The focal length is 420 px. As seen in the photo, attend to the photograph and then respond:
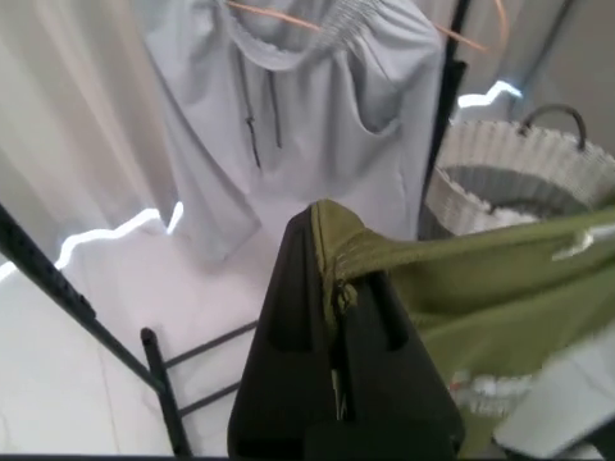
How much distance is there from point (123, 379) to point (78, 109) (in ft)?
2.455

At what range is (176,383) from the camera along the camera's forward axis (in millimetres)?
1115

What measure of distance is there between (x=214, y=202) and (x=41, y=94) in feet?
2.061

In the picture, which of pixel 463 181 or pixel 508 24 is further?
pixel 508 24

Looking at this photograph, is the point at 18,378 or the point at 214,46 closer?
the point at 214,46

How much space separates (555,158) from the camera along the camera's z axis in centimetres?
107.7

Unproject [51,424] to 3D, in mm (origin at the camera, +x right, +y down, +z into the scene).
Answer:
(-669, 509, 1044)

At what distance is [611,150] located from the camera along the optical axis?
1.480 m

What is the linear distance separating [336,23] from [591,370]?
1172mm

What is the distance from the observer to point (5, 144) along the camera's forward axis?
1.065 meters

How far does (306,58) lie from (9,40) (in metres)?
0.835

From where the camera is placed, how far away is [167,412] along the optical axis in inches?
40.81

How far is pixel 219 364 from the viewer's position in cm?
114.9

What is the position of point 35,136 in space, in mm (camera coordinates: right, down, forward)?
(-740, -256, 1086)

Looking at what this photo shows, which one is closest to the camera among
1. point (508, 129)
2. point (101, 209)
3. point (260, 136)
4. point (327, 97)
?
point (327, 97)

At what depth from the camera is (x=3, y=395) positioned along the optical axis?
108.4 centimetres

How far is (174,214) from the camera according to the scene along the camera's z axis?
1.444 metres

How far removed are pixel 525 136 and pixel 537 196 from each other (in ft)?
0.657

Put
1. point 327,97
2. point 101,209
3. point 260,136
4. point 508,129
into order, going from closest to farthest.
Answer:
point 327,97 → point 260,136 → point 508,129 → point 101,209

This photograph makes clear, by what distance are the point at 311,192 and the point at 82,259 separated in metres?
1.028

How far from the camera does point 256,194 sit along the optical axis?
727 millimetres

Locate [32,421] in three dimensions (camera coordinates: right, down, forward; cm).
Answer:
(-72.3, 50.4, 104.5)
